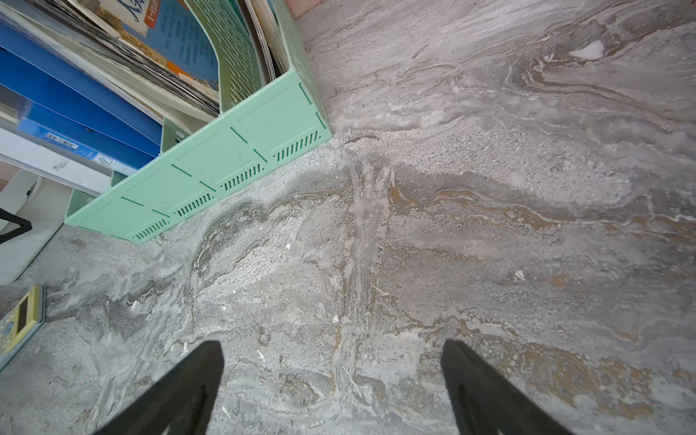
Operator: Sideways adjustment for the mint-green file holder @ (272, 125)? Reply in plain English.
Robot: 0.067 m left or so.
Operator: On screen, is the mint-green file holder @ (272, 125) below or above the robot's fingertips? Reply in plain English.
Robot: The mint-green file holder @ (272, 125) appears above the robot's fingertips in the photo.
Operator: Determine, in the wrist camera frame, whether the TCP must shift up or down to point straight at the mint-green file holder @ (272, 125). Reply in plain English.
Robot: Move the hand up.
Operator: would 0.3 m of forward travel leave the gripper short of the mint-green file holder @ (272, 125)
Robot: No
